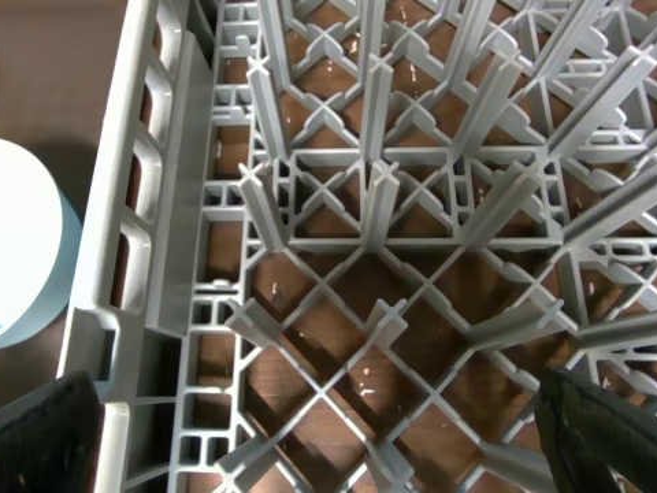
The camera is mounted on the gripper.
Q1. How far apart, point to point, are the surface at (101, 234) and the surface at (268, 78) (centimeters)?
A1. 9.5 cm

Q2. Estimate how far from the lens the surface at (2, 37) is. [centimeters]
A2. 31.4 cm

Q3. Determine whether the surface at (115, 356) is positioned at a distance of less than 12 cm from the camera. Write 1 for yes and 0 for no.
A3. 0

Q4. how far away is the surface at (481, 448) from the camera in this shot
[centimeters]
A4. 22.4 cm

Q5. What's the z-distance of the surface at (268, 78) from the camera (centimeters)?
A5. 19.1 cm

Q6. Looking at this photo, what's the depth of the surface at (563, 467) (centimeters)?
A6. 8.8 cm

